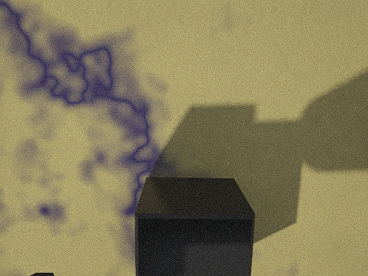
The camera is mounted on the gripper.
depth of the spot at pixel <320, 208> (centimetres) ... 12.4
range the cube at pixel <193, 228> to the spot at pixel <355, 4> (centimetres) ... 10.0
depth at the spot at pixel <340, 187> (centimetres) ... 12.2
